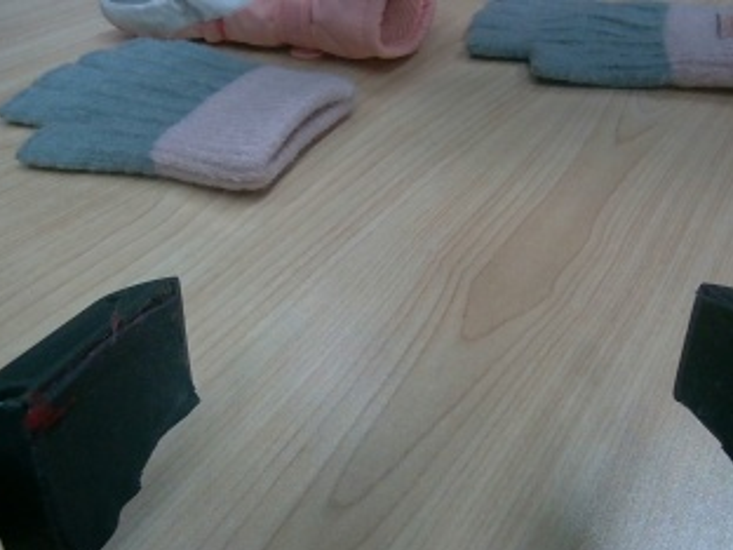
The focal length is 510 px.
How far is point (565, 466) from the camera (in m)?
0.123
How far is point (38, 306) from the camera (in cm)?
16.1
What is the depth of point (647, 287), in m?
0.162
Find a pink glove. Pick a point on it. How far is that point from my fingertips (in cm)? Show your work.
Where the fingertips would meet: at (428, 316), depth: about 11.4 cm
Pink glove: at (346, 29), depth: about 24.8 cm
Forward = object depth - fingertip depth = 24.8 - 11.4 = 13.4 cm
Right of the fingertips: about -2.9 cm
Down from the fingertips: about -13.1 cm
Total distance = sqrt(forward^2 + right^2 + down^2) = sqrt(13.4^2 + (-2.9)^2 + (-13.1)^2) = 19.0 cm
